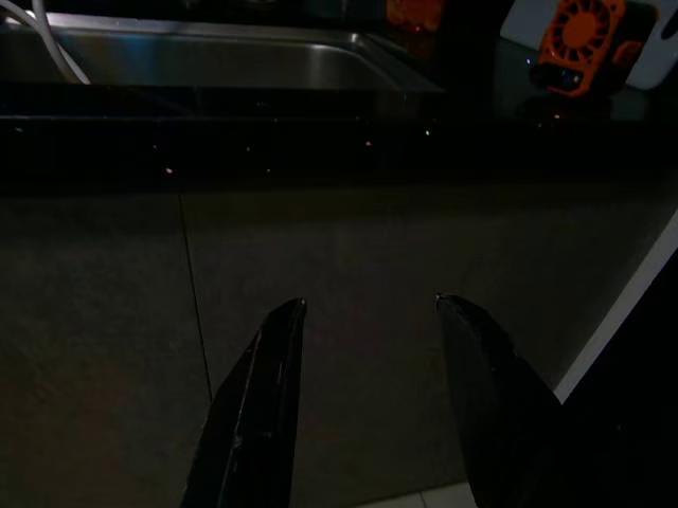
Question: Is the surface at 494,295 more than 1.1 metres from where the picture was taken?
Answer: No.

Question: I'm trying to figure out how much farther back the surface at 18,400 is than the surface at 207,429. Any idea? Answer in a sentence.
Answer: The extra depth of the surface at 18,400 over the surface at 207,429 is 0.365 metres.

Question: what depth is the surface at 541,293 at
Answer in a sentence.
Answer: The camera depth at the surface at 541,293 is 0.530 metres.

